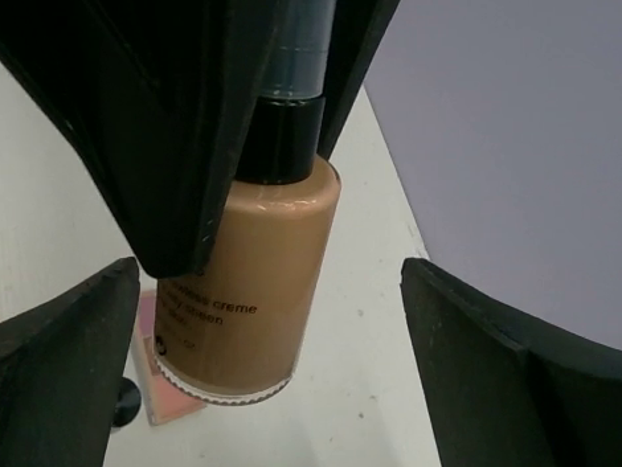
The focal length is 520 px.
1. how far away is the bottle near (232,320) from the camera in this shot
(in m) Number only.
0.11
